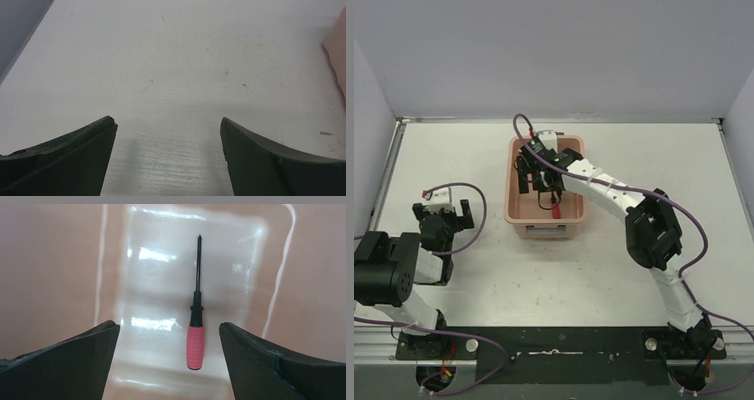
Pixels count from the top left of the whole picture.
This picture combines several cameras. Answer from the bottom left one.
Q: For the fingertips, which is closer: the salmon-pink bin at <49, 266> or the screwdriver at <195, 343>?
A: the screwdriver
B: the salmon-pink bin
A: A
